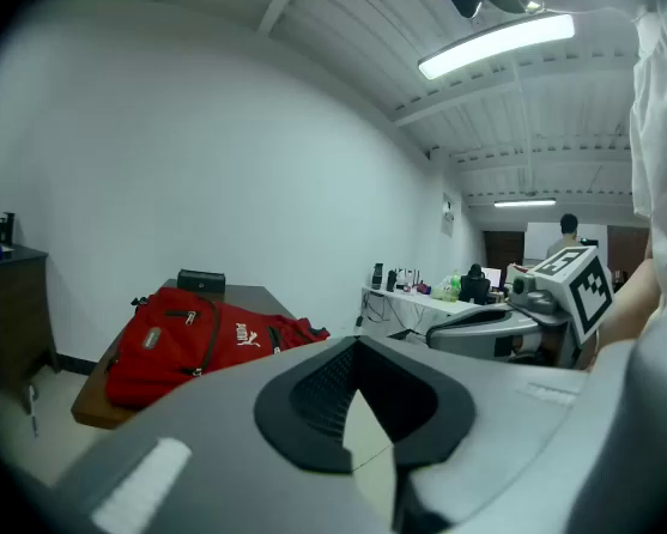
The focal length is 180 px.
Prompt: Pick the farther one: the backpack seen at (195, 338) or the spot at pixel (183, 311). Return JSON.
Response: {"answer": "spot at pixel (183, 311)"}

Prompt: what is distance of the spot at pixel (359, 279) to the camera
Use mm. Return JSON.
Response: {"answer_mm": 1711}

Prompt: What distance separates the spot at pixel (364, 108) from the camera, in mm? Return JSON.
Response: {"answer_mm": 1441}

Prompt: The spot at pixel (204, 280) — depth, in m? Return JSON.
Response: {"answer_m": 0.817}

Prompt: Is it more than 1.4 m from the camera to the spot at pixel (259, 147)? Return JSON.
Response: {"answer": false}

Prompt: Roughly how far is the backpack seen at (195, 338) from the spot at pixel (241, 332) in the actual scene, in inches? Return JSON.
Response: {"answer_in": 4.3}

